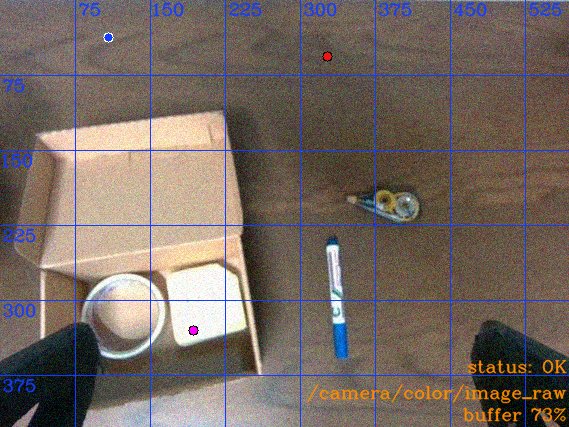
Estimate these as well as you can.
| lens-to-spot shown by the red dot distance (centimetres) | 57 |
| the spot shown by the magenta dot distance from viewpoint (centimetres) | 42 |
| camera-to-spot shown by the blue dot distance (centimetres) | 55 |
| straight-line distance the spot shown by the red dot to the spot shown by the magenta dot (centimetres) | 43 |
